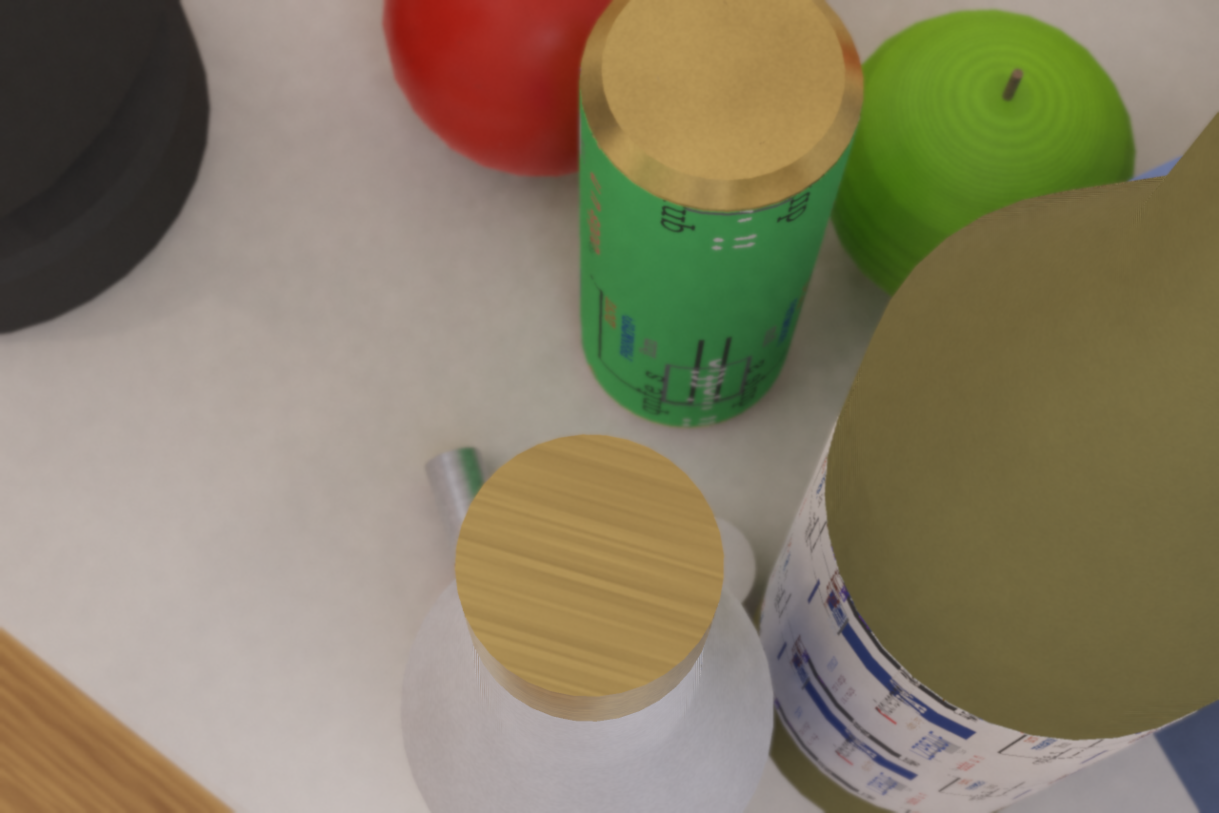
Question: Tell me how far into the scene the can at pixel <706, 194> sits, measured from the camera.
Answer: roughly 0.323 meters

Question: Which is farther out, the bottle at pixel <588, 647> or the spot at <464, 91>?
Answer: the spot at <464, 91>

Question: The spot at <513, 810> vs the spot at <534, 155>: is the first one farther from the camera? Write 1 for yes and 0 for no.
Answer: 0

